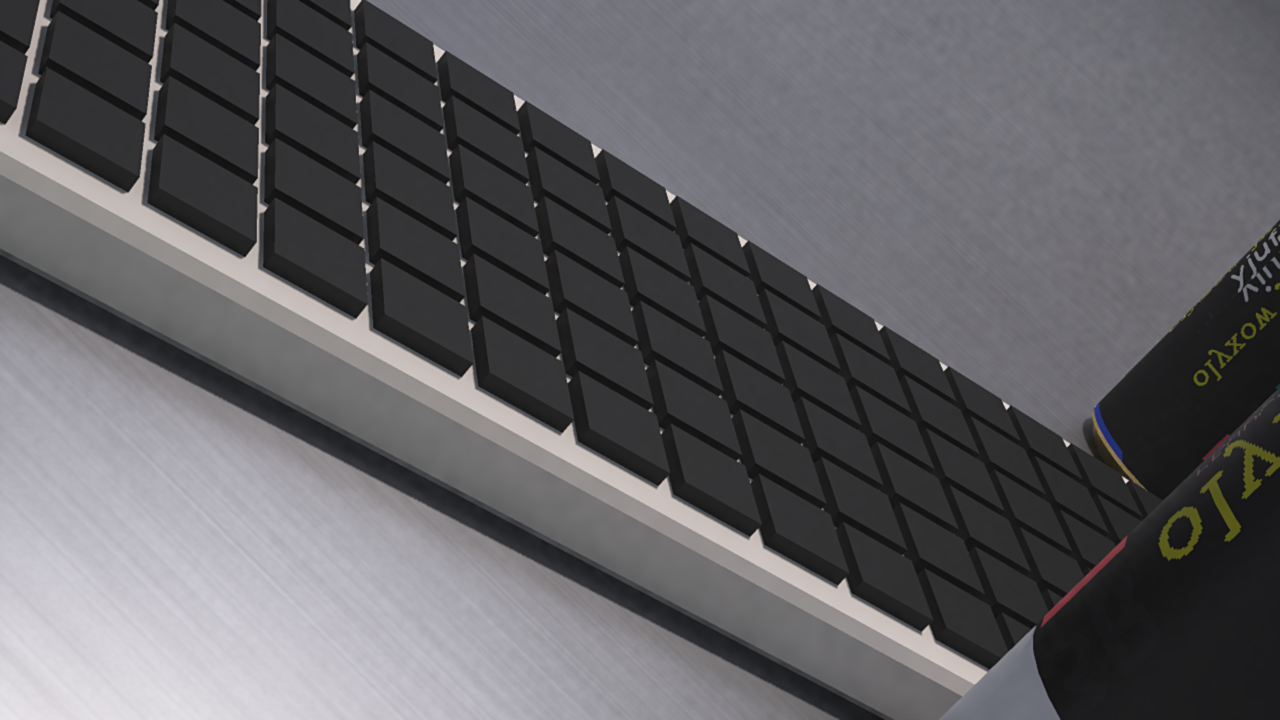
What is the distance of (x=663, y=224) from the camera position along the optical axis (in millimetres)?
438

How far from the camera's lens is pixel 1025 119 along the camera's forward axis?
0.824 meters

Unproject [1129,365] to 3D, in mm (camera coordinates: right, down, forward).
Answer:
(143, 2, 657)

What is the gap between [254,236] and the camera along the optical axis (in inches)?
12.61

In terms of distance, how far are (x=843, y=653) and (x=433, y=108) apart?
0.401 feet

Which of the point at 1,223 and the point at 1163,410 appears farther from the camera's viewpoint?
the point at 1163,410

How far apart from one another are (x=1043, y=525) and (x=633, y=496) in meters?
0.132

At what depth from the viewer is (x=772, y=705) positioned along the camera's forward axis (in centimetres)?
35.5

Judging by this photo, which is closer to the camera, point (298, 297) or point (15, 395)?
point (15, 395)

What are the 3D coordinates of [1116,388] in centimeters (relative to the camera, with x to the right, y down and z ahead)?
(12.2, 0.7, 57.5)

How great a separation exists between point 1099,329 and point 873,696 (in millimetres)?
317

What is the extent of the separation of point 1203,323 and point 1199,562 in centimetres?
25.7

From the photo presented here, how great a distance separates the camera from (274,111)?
35.8 cm

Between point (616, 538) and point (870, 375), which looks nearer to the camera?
point (616, 538)

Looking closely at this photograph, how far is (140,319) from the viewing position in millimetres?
313

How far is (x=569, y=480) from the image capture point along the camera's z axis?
339 mm

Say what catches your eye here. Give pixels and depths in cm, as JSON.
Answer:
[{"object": "keyboard", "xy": [541, 333], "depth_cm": 36.0}]

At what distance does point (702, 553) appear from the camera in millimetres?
350
